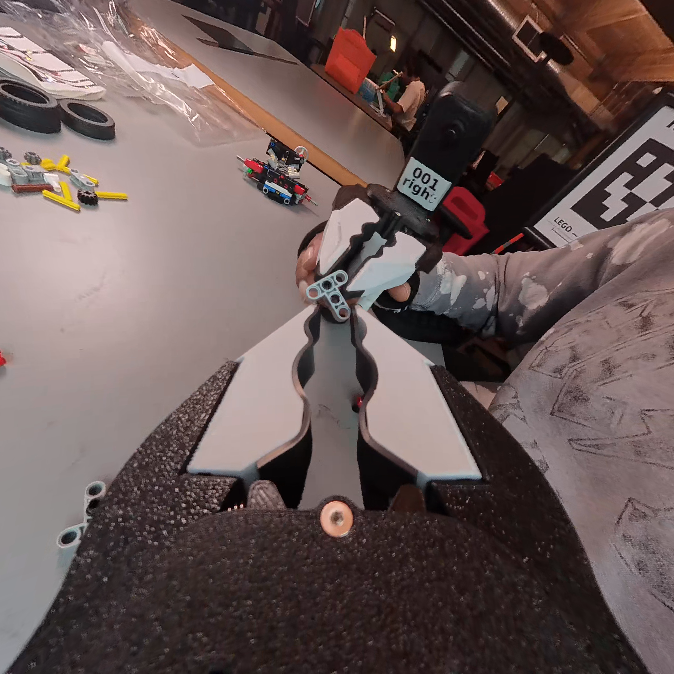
**Question:** Quick one: depth of the grey table located at (146, 291)? Use a full sentence.
**Answer:** The distance between the lens and the grey table located at (146, 291) is 215 mm.

**Question:** At what distance from the camera does the small partly built model located at (279, 178) appear? Use a full sentence.
**Answer:** The small partly built model located at (279, 178) has a depth from the camera of 400 mm.

**Question:** Along the viewing direction, how far away is the light grey T-shaped beam located at (328, 291)? Use a full sentence.
**Answer:** Relative to the camera, the light grey T-shaped beam located at (328, 291) sits at a depth of 144 mm.

**Question:** please estimate depth for point (245, 288)
Use a full sentence.
**Answer:** In this image, the depth of point (245, 288) is roughly 272 mm.

**Question:** Who's closer to the camera, point (144, 433) or point (282, 68)? Use a full sentence.
**Answer:** Of point (144, 433) and point (282, 68), the shallower in depth is point (144, 433).

**Question:** Report the depth value at point (269, 4). Tell me briefly.
**Answer:** In camera coordinates, point (269, 4) has a depth of 3151 mm.

**Question:** How far into the scene is point (212, 343), counting from the camera? Tell me briefly.
**Answer:** Point (212, 343) is at a depth of 217 mm.

